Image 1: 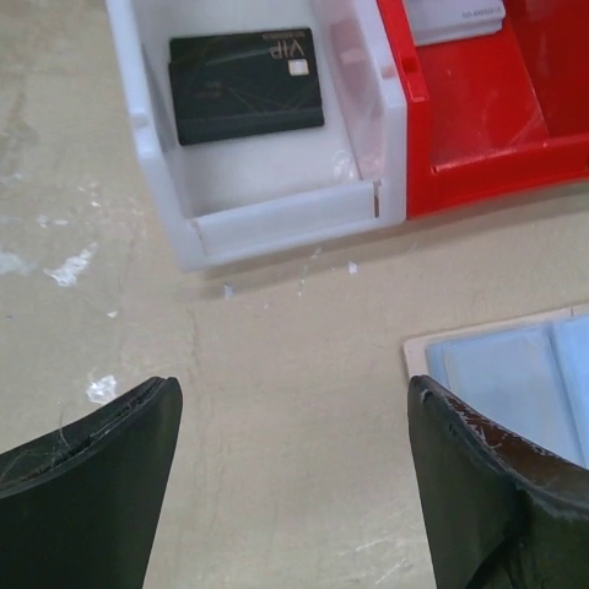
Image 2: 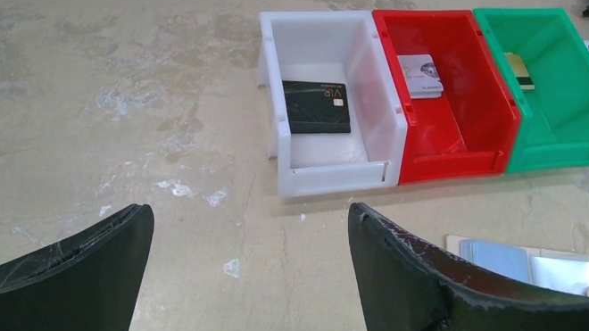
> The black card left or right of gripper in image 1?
Left.
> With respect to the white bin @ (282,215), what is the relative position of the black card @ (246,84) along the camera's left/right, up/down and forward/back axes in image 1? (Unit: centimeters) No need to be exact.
Left by 2cm, up by 8cm and forward by 5cm.
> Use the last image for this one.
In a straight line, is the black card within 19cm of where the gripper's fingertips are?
No.
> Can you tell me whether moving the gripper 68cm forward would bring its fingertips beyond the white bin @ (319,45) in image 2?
Yes.
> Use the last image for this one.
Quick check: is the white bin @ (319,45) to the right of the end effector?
Yes.
